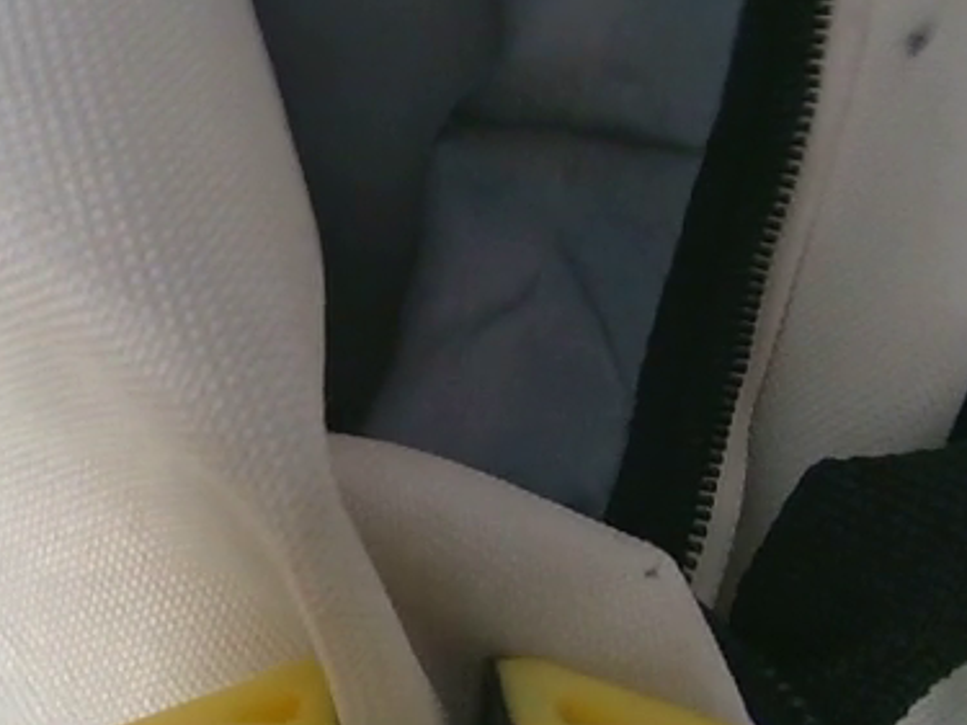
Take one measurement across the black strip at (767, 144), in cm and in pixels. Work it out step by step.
Actual size ≈ 1.0 cm
Opposite edges: (713, 131), (801, 152)
Size in pixels = √((801 - 713)² + (152 - 131)²) = 90 px
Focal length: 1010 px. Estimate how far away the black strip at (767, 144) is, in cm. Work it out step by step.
Distance from the camera = focal length · actual size / size in pixels = 1010 · 1.0 / 90 = 11.2 cm
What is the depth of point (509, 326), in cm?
12.3
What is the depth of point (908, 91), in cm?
11.2
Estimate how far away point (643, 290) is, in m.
0.121
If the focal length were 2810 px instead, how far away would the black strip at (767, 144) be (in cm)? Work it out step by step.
Distance from the camera = focal length · actual size / size in pixels = 2810 · 1.0 / 90 = 31.2 cm
